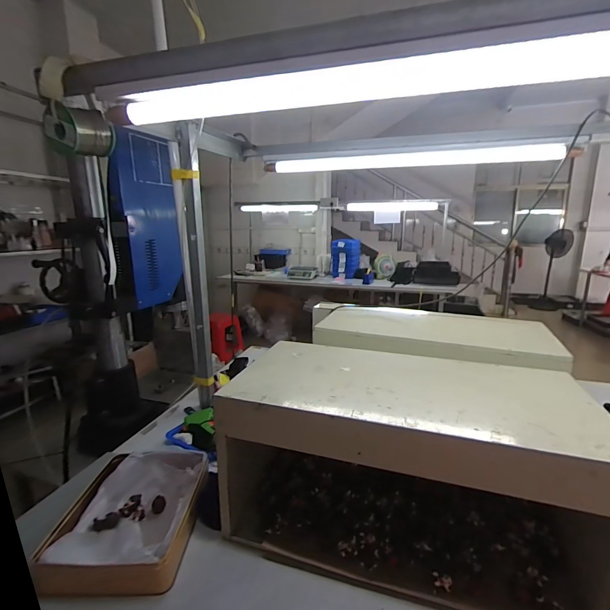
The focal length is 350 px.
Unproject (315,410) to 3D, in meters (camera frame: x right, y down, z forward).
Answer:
(0.015, 0.155, 0.513)

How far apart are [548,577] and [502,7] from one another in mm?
781

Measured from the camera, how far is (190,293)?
2.987 feet

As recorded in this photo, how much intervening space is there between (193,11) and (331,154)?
51.8cm

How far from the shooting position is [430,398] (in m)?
0.554

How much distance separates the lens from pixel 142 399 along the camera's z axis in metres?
1.083

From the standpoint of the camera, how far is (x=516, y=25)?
35.5cm

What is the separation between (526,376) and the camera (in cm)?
63.9

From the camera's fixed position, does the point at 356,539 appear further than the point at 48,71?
Yes

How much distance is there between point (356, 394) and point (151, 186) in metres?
0.998

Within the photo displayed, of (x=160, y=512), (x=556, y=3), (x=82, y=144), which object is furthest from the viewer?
(x=160, y=512)

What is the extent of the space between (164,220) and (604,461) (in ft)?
3.576

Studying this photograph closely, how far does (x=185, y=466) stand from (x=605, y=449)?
2.320ft

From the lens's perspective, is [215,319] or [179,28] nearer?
[179,28]

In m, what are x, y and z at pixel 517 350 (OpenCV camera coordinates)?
(0.461, 0.099, 0.757)

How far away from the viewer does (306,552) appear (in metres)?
0.582

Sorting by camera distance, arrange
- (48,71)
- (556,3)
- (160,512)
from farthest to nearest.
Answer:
(160,512)
(48,71)
(556,3)

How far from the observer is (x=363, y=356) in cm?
71.6

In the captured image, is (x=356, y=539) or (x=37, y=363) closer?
(x=356, y=539)

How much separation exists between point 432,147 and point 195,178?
66.6 centimetres

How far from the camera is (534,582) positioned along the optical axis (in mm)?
526

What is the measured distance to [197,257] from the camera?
0.878 metres

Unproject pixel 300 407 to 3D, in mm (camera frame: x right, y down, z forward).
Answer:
(-7, 153, 525)
